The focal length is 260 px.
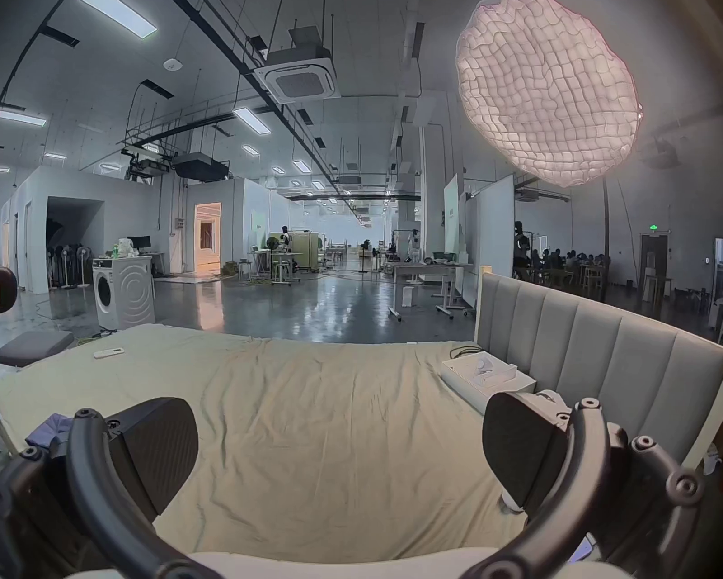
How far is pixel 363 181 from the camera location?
704.8cm

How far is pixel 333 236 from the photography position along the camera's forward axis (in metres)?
6.88

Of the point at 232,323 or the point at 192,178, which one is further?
the point at 192,178

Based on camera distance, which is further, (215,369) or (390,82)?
(390,82)

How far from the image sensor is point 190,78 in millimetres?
3373

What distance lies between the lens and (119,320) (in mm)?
1880

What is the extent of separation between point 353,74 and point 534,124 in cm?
559.2

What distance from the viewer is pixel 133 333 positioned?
1036 mm

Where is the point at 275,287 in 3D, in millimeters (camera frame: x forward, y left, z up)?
(5399, 1873, 25)

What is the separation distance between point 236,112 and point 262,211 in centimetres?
352.0

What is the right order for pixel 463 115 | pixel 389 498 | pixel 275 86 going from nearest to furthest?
pixel 389 498
pixel 275 86
pixel 463 115

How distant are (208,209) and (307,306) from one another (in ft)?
16.85

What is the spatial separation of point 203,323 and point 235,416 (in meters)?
2.79

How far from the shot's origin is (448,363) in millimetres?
883

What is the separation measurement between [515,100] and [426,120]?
466.6cm

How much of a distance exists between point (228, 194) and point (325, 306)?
4948 millimetres

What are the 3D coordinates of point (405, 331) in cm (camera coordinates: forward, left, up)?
(289.9, -50.6, -47.7)

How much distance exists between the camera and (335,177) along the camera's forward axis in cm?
709.4

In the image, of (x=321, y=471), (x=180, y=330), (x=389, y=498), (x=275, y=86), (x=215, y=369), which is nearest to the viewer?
(x=389, y=498)

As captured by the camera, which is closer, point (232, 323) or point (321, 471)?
point (321, 471)

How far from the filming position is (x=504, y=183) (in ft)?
8.26

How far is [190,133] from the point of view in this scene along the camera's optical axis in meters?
5.33

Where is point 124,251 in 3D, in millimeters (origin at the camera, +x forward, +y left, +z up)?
(2044, 2653, 400)
